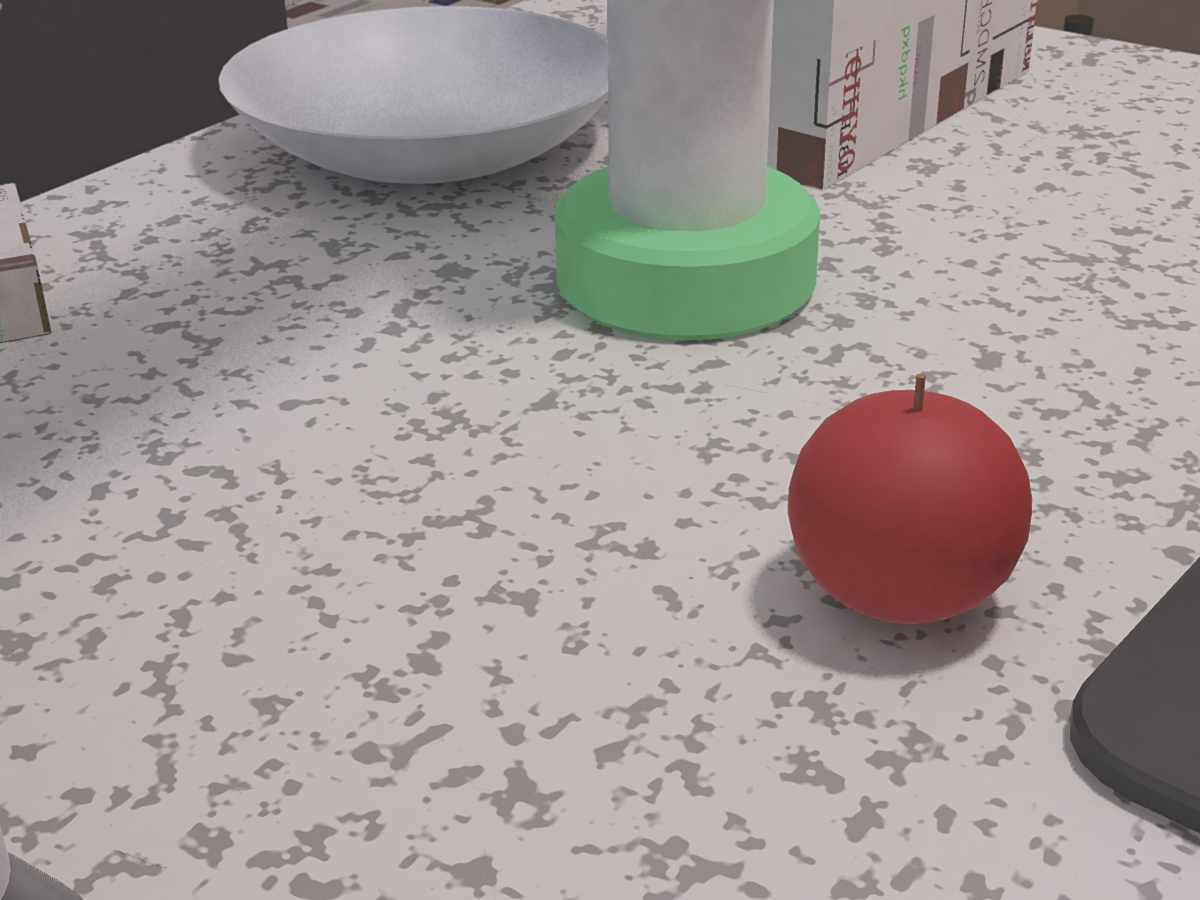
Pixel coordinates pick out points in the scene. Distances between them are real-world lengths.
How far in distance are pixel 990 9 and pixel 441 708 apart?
19.81 inches

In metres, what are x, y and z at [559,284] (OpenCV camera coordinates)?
(-0.015, -0.062, 0.632)

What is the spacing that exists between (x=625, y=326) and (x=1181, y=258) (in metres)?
0.227

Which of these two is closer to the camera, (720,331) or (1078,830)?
(1078,830)

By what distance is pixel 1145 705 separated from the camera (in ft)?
1.363

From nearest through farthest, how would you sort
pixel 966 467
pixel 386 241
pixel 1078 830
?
pixel 1078 830 < pixel 966 467 < pixel 386 241

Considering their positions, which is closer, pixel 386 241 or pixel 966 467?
pixel 966 467

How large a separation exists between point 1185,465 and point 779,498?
0.130 metres

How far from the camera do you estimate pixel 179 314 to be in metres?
0.629

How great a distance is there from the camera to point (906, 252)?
66.7 centimetres

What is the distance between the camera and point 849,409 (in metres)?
0.451

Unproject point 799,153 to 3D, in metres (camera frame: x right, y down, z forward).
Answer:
(0.085, -0.127, 0.721)

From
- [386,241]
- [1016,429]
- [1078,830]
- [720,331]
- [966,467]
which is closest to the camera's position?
[1078,830]

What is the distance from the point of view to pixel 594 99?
71.0cm

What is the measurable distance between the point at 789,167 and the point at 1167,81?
0.234 m

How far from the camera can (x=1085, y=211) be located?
2.293 feet

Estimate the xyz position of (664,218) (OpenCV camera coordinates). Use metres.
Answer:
(0.023, -0.083, 0.601)

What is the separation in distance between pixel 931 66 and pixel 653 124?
9.04 inches

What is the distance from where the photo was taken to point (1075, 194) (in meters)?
0.714

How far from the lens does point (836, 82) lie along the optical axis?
701 millimetres

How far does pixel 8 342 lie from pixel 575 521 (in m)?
0.240

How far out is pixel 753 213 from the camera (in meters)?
0.611
